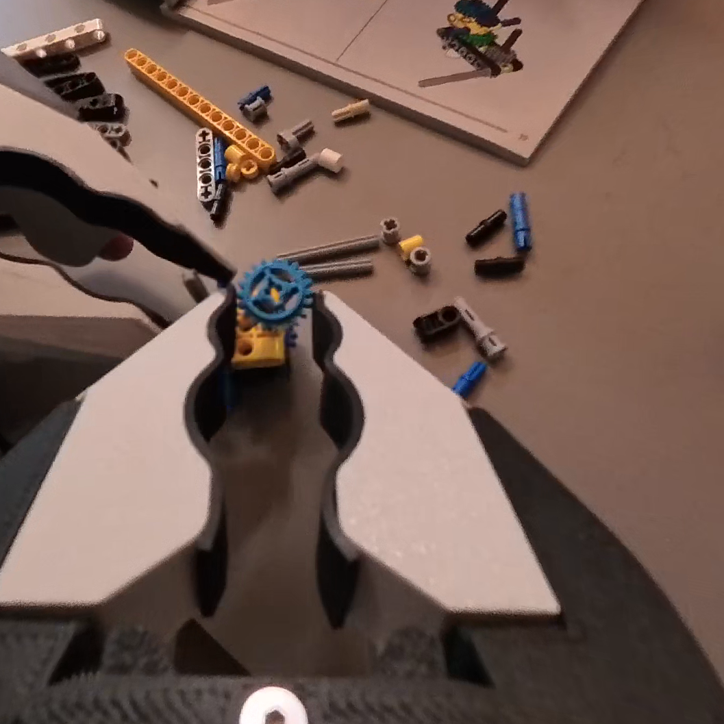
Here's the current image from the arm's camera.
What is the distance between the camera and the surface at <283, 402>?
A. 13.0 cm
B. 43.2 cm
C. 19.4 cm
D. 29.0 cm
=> C
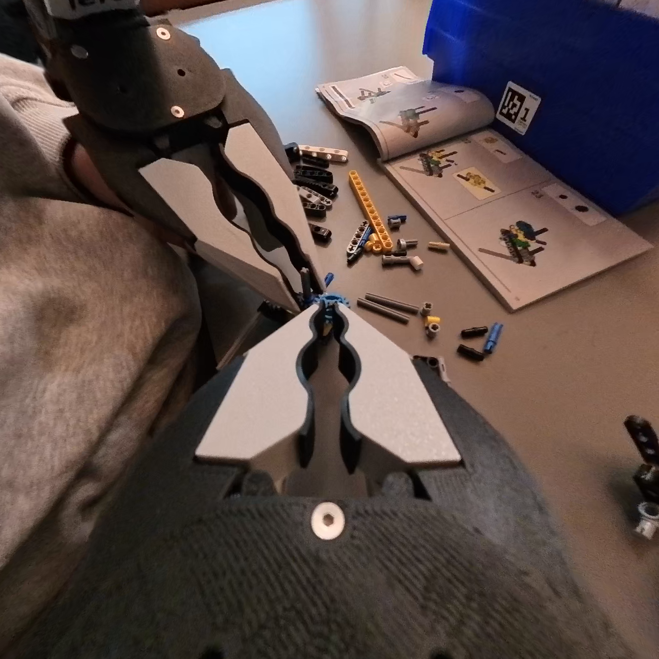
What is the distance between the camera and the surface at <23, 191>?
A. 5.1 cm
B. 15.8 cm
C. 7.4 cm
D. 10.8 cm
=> B
